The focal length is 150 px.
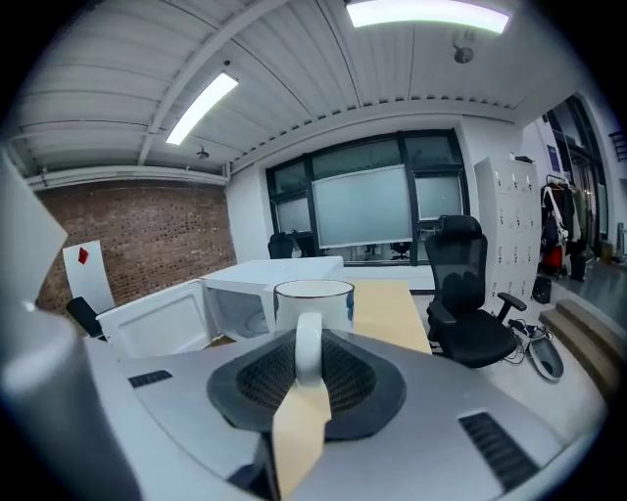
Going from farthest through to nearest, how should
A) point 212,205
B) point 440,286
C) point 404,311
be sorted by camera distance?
point 212,205 → point 440,286 → point 404,311

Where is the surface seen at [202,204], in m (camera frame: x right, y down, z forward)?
(-2.482, -1.151, 2.814)

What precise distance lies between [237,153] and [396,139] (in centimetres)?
316.6

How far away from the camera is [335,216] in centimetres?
279.3

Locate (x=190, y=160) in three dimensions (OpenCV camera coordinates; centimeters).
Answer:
(-252.3, -197.5, 224.9)

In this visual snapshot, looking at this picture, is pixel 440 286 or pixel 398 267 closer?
pixel 440 286

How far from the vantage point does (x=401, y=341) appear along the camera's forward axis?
1.361 ft

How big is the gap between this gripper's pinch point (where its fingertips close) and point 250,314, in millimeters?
662

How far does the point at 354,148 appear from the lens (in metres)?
2.418

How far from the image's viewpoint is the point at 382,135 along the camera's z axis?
208.2 cm

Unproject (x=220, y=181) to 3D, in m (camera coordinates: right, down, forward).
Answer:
(-2.099, -1.716, 2.898)

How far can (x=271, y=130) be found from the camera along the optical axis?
84.39 inches

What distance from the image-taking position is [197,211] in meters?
2.722

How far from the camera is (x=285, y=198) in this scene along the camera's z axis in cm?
310.2

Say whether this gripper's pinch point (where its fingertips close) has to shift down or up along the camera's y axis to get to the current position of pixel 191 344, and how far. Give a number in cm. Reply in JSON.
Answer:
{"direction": "down", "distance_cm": 27.4}

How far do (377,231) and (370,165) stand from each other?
1.238 metres

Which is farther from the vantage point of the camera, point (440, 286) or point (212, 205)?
point (212, 205)

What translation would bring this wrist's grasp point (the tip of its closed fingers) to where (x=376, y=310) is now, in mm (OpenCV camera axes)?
(306, 202, 521)

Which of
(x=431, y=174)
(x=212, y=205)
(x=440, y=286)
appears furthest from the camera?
(x=212, y=205)

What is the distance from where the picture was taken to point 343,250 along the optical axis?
9.600ft

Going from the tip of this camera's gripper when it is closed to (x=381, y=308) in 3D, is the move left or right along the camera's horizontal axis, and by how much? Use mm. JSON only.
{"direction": "right", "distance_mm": 334}

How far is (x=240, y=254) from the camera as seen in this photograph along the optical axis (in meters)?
3.566

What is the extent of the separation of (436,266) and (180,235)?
12.769ft

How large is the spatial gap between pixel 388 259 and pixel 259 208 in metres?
2.848

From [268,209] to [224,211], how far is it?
1268mm

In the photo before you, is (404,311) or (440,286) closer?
(404,311)

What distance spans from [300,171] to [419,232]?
103.80 inches
